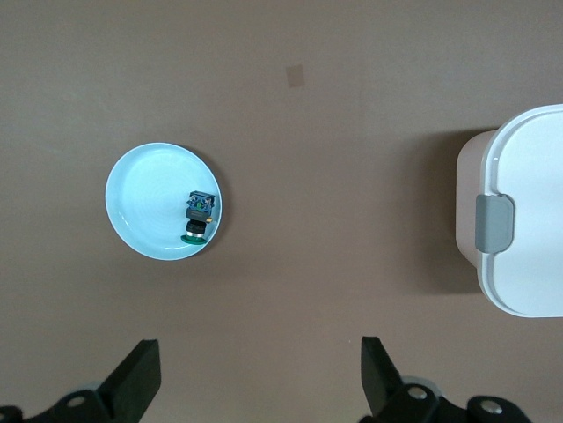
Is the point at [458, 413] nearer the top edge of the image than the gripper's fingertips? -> No.
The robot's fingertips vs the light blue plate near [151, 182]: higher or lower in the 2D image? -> The robot's fingertips are lower in the 2D image.
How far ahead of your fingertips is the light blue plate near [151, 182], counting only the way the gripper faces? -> It's 38.3cm.
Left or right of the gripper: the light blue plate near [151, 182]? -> Going by the photo, left.
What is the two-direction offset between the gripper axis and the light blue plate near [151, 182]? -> Move the gripper 20.0cm to the left and 8.0cm up.
